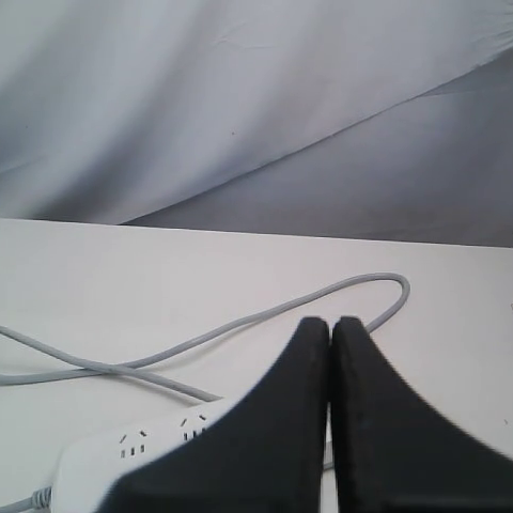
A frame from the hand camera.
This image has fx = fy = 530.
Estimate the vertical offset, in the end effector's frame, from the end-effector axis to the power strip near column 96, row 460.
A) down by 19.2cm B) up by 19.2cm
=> A
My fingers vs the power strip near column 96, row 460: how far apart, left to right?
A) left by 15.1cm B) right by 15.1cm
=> A
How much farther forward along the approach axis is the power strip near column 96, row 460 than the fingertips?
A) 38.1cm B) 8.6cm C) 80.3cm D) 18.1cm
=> D
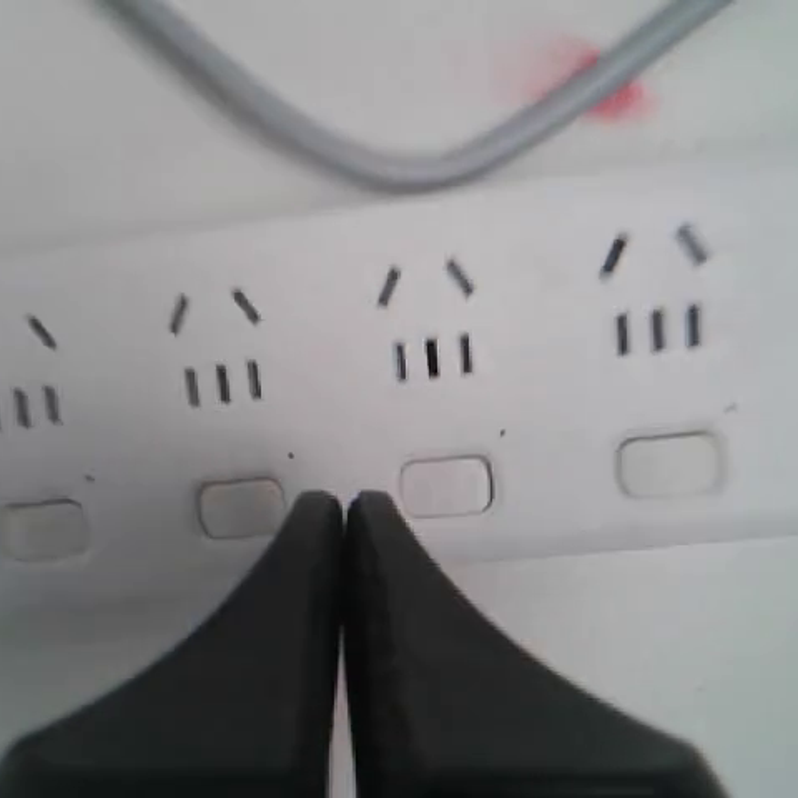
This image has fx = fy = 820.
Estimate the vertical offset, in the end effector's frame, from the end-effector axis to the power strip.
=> up by 1.7cm
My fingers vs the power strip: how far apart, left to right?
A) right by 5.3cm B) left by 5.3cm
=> A
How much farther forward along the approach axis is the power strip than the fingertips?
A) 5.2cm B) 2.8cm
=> A
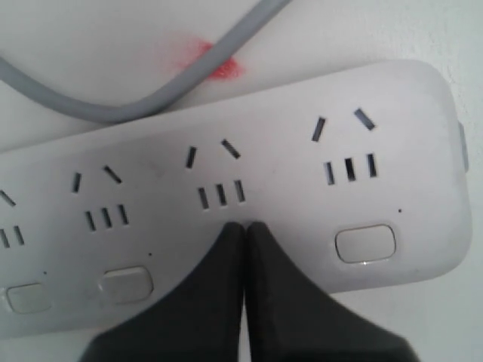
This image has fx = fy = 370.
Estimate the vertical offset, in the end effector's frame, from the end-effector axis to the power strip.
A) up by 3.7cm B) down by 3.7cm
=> A
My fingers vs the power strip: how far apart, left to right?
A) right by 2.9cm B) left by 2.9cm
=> A
